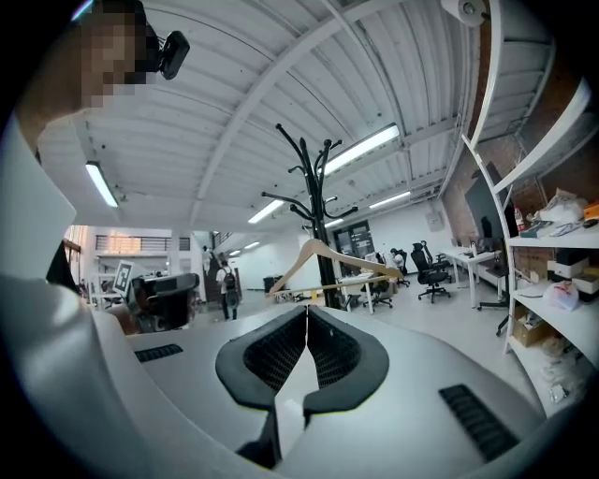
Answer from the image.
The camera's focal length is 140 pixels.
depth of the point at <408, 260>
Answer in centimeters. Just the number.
422
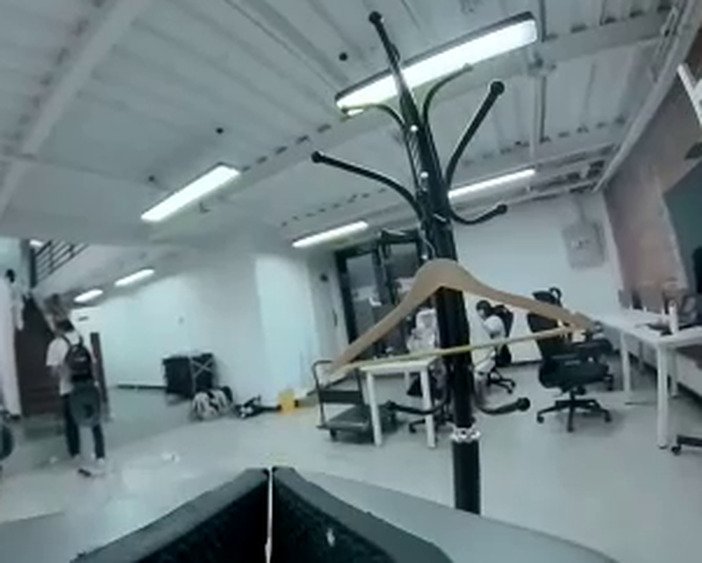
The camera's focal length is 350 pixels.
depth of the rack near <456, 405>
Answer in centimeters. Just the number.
61
